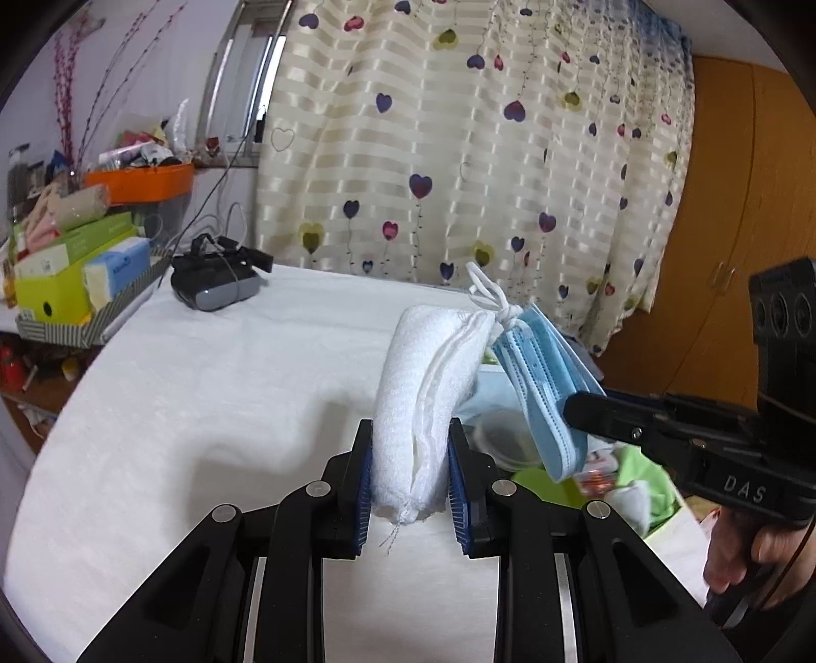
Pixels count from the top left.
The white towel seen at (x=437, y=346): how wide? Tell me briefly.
It measures about 1.1 inches.
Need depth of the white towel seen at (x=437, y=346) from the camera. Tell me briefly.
Approximately 5.1 inches.
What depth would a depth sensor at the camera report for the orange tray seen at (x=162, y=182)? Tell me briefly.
I'd estimate 17.9 inches.
